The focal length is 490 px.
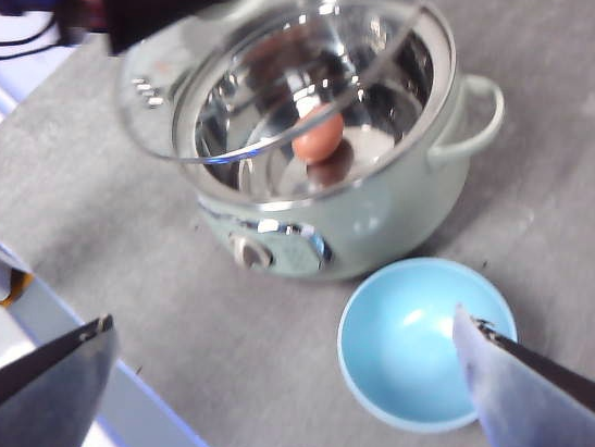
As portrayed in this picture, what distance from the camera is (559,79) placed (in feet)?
1.58

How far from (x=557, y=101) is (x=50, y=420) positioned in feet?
1.63

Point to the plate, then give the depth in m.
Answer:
[420,342], 0.385 m

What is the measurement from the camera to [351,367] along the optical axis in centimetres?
36.7

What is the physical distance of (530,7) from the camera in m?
0.54

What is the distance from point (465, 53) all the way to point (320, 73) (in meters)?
0.18

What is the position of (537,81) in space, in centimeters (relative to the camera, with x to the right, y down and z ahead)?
(23.5, -13.9, 48.8)

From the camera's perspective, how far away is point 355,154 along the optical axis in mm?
481

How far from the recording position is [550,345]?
14.25 inches

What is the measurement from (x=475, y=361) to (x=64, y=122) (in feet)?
2.48

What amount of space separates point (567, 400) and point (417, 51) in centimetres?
34.7

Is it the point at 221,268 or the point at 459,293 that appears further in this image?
the point at 221,268

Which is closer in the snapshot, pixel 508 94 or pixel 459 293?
pixel 459 293

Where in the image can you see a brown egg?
[319, 134]

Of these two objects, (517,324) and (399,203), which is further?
(517,324)

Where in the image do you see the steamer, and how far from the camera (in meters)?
(369, 220), 0.349 meters

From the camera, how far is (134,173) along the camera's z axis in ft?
2.04

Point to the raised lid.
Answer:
(157,83)

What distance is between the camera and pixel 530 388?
0.10m

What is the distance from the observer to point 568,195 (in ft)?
1.37

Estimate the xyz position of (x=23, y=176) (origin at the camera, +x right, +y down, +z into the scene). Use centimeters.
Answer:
(-39.1, -6.7, 69.9)
